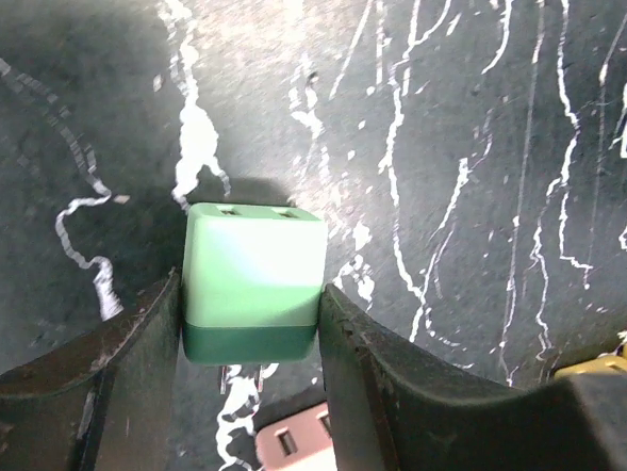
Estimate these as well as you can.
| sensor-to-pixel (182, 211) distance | 145 mm. |
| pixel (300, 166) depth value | 155 mm. |
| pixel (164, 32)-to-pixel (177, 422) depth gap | 44 mm. |
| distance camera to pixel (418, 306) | 194 mm. |
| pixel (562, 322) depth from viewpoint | 229 mm. |
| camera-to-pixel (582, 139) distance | 196 mm. |
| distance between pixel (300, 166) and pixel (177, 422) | 107 mm. |
